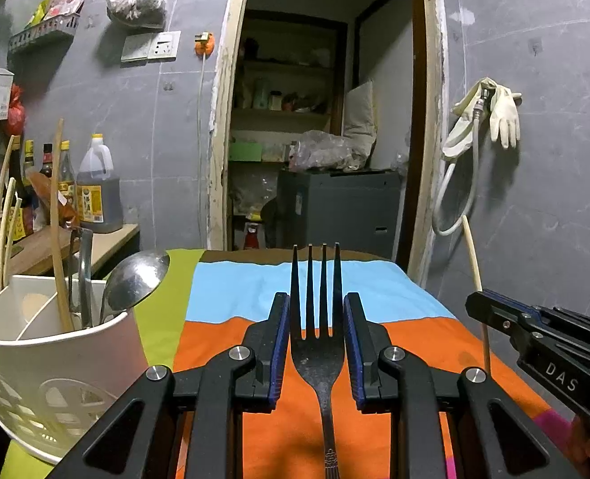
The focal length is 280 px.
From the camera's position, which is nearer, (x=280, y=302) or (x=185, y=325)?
(x=280, y=302)

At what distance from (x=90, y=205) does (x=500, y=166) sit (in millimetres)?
1174

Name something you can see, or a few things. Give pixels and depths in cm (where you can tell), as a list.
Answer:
- white utensil caddy (48, 358)
- big spoon (135, 277): 11.7 cm
- metal fork (318, 358): 10.3 cm
- chopstick (473, 254)

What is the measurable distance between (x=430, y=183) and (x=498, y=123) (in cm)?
33.8

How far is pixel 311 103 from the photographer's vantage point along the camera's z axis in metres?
1.90

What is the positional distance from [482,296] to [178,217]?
28.36 inches

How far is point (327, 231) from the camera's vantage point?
1206 mm

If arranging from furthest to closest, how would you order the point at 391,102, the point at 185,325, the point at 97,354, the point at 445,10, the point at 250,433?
the point at 391,102
the point at 445,10
the point at 185,325
the point at 250,433
the point at 97,354

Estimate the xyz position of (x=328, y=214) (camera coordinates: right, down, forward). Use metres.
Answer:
(0.146, -0.108, 1.182)

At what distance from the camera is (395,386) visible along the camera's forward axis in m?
0.07

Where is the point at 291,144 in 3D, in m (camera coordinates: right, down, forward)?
(-0.034, -0.699, 1.947)

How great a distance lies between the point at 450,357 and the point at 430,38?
1049 millimetres

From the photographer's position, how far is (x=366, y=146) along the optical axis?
1.52m

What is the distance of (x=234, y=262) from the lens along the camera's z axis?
0.44m

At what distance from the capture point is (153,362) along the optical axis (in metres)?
0.22

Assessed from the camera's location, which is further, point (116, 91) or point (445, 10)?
point (445, 10)

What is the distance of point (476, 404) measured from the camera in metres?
0.05

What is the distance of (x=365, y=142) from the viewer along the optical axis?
1521 millimetres
